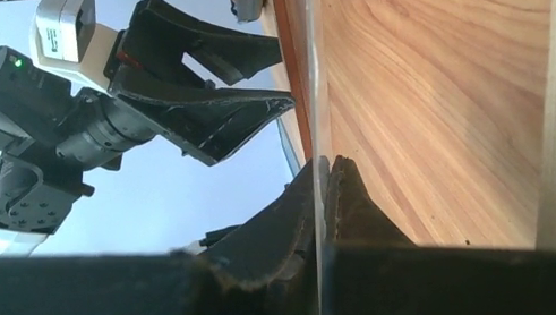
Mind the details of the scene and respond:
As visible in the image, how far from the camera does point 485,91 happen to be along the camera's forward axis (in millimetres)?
119

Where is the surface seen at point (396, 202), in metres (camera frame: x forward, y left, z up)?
(0.238, -0.059, -0.022)

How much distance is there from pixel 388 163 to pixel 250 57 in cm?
21.0

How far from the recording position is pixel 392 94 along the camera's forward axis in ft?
0.644

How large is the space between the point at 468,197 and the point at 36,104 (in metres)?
0.350

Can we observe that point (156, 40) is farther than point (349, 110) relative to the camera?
Yes

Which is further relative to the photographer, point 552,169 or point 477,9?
point 477,9

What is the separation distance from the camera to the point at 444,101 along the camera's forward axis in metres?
0.147

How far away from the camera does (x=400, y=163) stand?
21.4 centimetres

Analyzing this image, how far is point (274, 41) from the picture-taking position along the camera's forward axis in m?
0.396

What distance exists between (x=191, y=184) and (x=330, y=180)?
0.884 metres

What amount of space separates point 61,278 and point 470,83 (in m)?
0.116

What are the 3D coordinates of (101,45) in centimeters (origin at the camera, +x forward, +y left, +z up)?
(35.7, 12.4, 8.0)

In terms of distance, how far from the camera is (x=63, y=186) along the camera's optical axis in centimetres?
44.1

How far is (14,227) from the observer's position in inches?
18.51

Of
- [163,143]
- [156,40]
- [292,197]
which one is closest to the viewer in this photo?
[292,197]

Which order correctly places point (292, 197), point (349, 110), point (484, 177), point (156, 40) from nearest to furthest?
point (292, 197) → point (484, 177) → point (349, 110) → point (156, 40)

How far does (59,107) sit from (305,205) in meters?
0.354

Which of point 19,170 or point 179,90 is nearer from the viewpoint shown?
point 179,90

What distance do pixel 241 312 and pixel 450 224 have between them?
13.8cm

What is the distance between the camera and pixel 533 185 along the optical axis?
0.358 feet

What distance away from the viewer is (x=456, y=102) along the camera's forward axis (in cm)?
13.8

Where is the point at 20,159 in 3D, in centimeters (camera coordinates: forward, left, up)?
(42.7, 20.6, 0.0)
